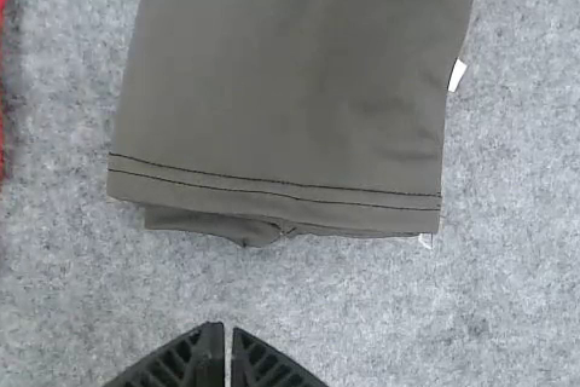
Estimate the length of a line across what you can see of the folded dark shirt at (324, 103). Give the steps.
Physical size ≈ 14.8 cm
Opposite edges: (120, 103), (445, 103)
Apparent size = 445 - 120 = 325 px
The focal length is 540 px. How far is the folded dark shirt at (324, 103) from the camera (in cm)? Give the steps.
Depth = focal length * physical size / apparent size = 540 * 14.8 / 325 = 24.6 cm
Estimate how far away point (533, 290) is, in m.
0.322
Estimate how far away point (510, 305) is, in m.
0.320
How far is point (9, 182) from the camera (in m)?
0.253
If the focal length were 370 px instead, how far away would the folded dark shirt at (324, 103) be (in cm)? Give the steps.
Depth = focal length * physical size / apparent size = 370 * 14.8 / 325 = 16.8 cm
